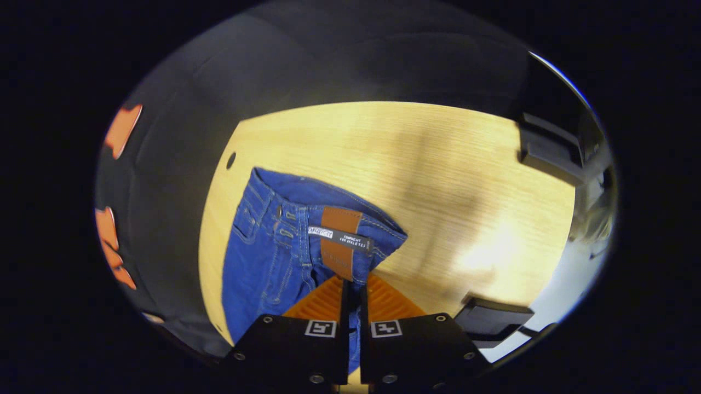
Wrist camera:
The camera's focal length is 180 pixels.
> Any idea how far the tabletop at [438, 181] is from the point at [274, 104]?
around 23.8 in
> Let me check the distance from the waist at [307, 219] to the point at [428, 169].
around 4.6 in
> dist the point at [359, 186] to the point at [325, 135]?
around 4.0 in
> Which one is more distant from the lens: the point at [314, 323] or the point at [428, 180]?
the point at [428, 180]
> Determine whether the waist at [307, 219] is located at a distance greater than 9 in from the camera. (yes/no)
no
